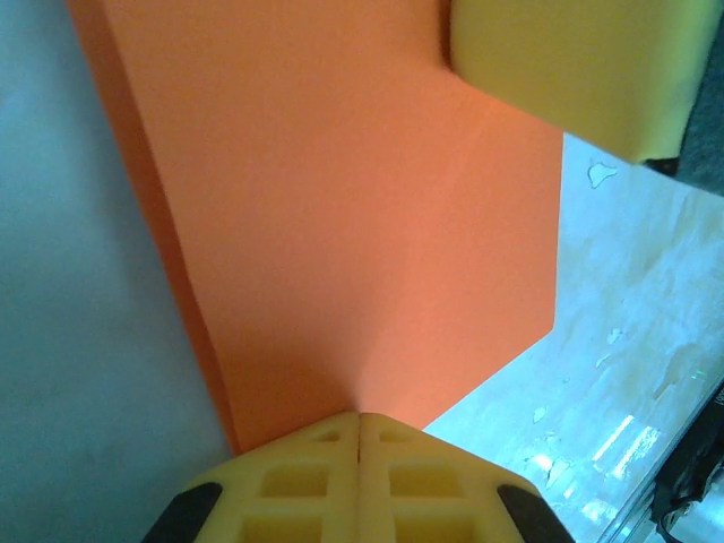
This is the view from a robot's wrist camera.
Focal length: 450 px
Depth comparison between the orange sheet near (341, 204) and the point at (647, 370): which is farther?

The point at (647, 370).

Depth comparison between the point at (497, 335) and the point at (89, 477): which is farther?

The point at (497, 335).

Depth comparison between the point at (661, 272) and the point at (661, 433): which is farther?

The point at (661, 433).

How far does the point at (339, 235) lie from the point of view of this shot? Round it.

8 centimetres.

